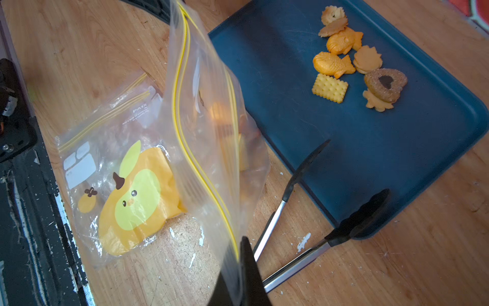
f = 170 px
[request] To come at the brown cookie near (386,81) from its side facing the gripper, should you approach it from its left or right, in the camera's view? Format: JSON
[reply] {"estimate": "left"}
[request] Turn this picture through a full turn: is the brown cookie then on the right or left of it? Format: JSON
[reply] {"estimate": "right"}
[request] A vertical line starts at the photo's centre and slides sideways. To reach a side edge without ever crossing the dark blue tray near (393,149), which way should it slide, right or left? Format: JSON
[reply] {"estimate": "left"}
